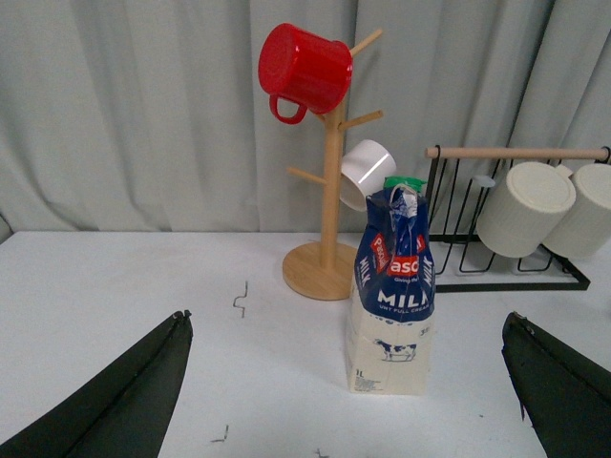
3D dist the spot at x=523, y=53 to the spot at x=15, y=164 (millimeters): 699
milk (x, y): x=392, y=305
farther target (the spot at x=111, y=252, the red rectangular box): No red rectangular box in this image.
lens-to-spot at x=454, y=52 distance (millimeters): 469
